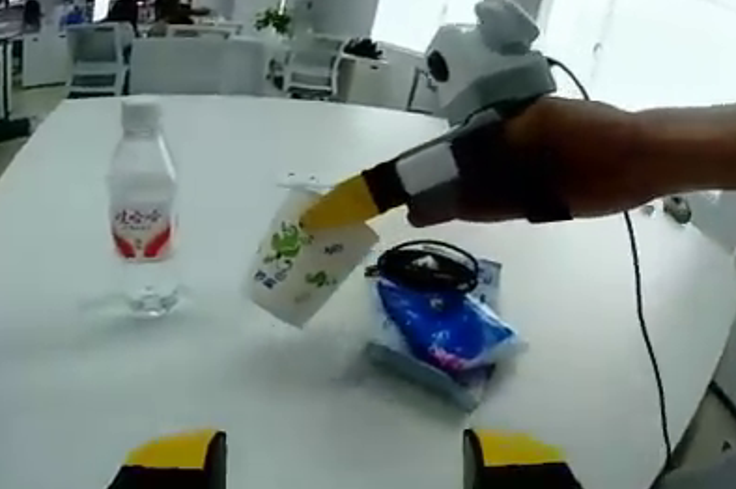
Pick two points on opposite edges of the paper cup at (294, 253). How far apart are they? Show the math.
Physical size ≈ 5.8 cm
Edges: (266, 234), (340, 284)
Size in pixels = √((340 - 266)² + (284 - 234)²) = 89 px
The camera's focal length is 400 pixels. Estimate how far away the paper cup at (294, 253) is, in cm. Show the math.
Distance from the camera = focal length × physical size / size in pixels = 400 × 5.8 / 89 = 26.1 cm
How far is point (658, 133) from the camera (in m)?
0.169
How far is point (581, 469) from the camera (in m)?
0.249
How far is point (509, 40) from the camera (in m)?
0.196
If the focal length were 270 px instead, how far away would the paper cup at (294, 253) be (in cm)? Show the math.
Distance from the camera = focal length × physical size / size in pixels = 270 × 5.8 / 89 = 17.6 cm
